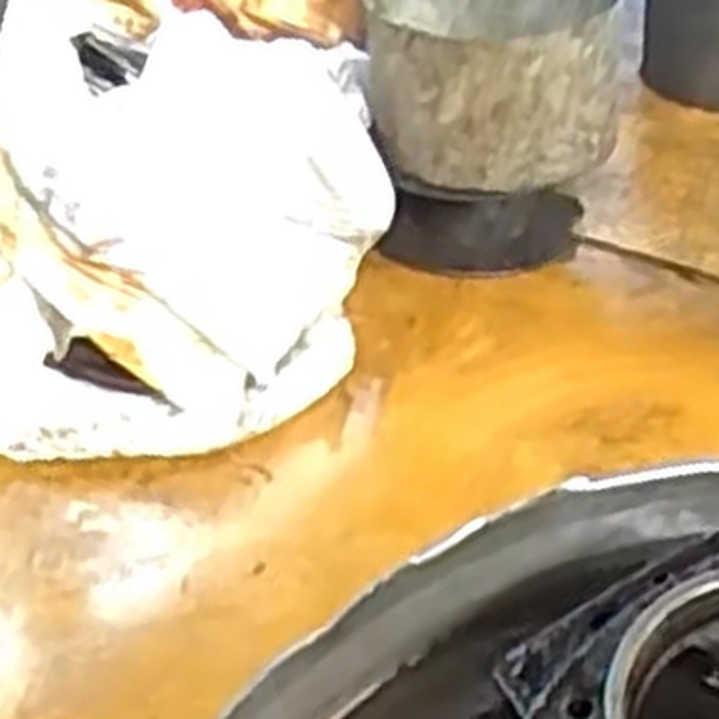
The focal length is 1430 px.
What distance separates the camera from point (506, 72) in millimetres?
1466

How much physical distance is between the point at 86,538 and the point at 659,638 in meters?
0.802

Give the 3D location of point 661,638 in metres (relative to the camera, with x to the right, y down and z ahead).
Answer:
(0.117, 0.107, 0.562)

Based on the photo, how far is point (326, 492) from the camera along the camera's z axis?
1.323 meters

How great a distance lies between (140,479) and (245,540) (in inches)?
5.25

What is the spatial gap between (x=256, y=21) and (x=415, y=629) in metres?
1.122

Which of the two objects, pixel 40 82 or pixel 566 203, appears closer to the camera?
pixel 40 82

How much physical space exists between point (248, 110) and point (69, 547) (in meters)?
0.508

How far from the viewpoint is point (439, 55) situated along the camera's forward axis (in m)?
1.427

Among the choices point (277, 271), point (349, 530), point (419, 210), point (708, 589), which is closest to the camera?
point (708, 589)

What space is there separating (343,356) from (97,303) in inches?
9.85

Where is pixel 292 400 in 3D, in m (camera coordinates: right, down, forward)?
(-0.065, 0.038, 1.399)

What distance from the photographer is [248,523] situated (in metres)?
1.306

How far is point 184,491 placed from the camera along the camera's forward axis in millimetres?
1341

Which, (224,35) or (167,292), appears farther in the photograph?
(224,35)

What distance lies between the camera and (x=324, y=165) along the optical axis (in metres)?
1.504

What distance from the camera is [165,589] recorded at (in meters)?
1.228

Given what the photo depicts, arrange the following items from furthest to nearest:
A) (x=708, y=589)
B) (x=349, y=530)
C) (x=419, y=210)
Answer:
1. (x=419, y=210)
2. (x=349, y=530)
3. (x=708, y=589)

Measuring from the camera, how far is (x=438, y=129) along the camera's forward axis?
4.914 ft

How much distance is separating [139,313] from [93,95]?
256mm

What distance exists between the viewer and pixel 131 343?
1400 mm

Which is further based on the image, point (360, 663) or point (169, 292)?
point (169, 292)

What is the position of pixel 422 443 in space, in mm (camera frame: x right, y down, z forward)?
(61, 80, 1387)
